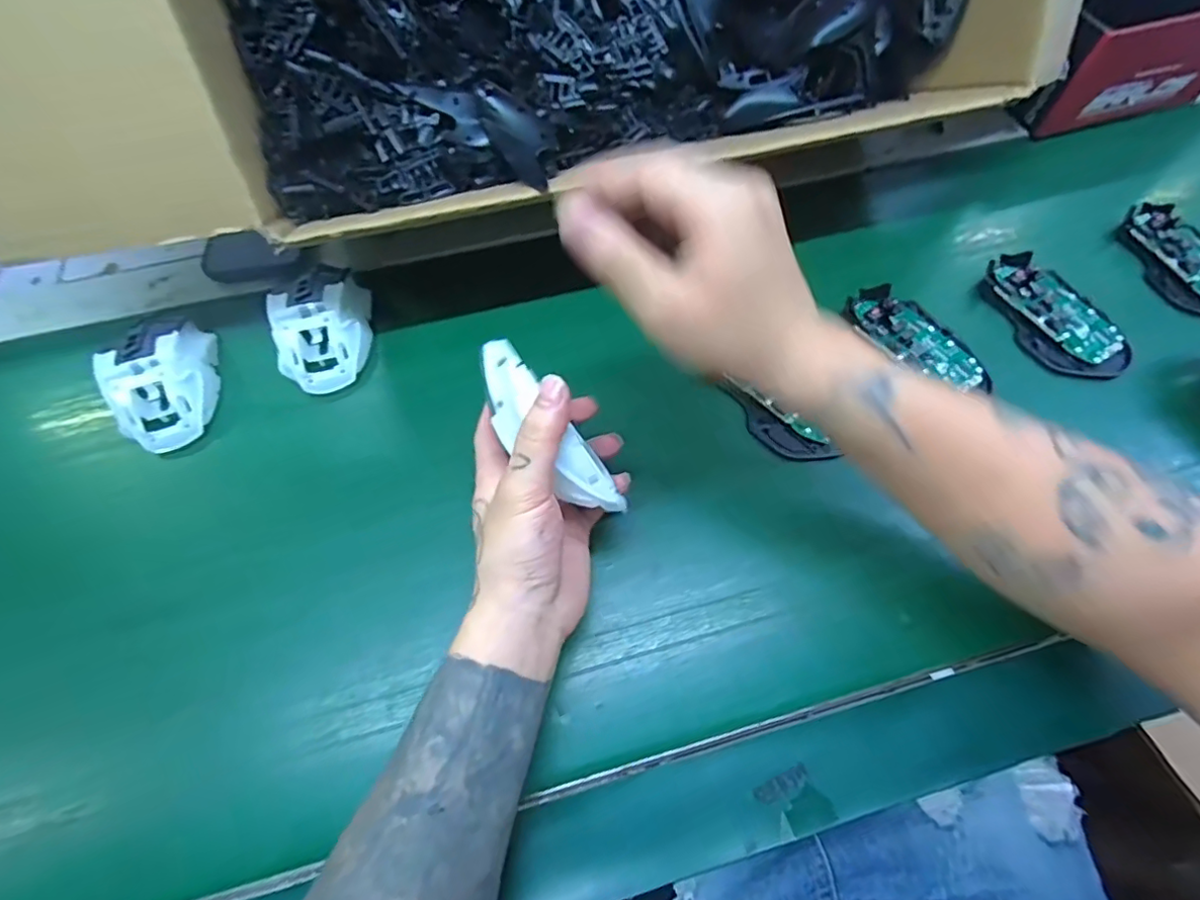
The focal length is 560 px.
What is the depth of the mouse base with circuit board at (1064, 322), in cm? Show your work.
Edge pixels: (988, 262), (1121, 373)
Real span ≈ 13.3 cm
Span in the image = √((1121 − 988)² + (373 − 262)²) = 173 px
Depth = focal length × real span ÷ span in the image = 560 × 13.3 ÷ 173 = 43.1 cm
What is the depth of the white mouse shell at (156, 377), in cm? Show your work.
Edge pixels: (159, 319), (159, 454)
Real span ≈ 9.6 cm
Span in the image = 454 − 319 = 135 px
Depth = focal length × real span ÷ span in the image = 560 × 9.6 ÷ 135 = 39.8 cm
